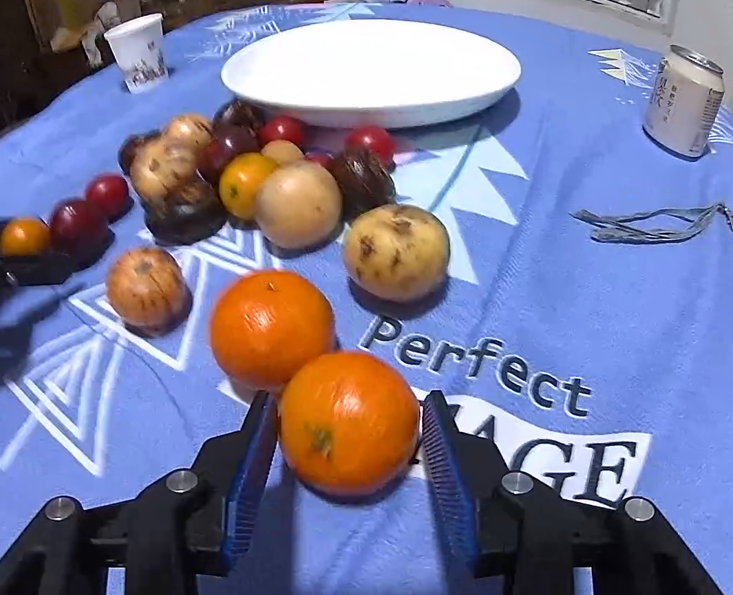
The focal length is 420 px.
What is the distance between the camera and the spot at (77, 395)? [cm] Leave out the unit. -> 15.2
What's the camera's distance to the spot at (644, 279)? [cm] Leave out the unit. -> 19.0
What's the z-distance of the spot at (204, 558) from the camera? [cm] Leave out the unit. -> 6.1
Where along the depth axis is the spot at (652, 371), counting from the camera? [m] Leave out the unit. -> 0.155
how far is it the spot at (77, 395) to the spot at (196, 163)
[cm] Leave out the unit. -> 15.3
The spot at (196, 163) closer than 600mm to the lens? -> Yes.
